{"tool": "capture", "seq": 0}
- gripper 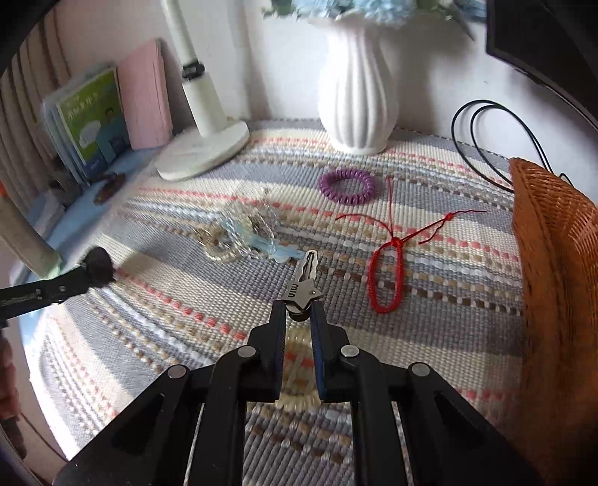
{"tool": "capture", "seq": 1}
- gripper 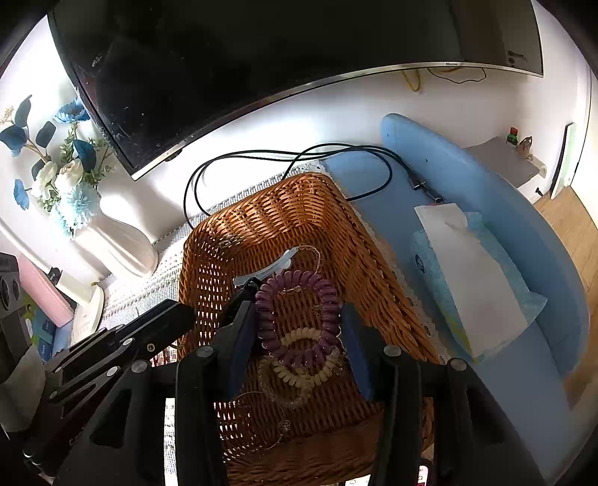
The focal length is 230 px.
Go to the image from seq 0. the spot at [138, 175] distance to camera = 32.7 centimeters.
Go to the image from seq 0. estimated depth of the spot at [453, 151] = 23.8 centimeters.
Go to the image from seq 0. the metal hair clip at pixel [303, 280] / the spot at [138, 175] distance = 37.6 centimeters.
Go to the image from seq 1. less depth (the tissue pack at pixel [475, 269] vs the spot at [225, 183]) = The tissue pack at pixel [475, 269].
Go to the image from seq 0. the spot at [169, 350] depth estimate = 14.6 centimeters.
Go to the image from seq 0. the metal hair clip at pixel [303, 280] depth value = 14.7 centimeters.
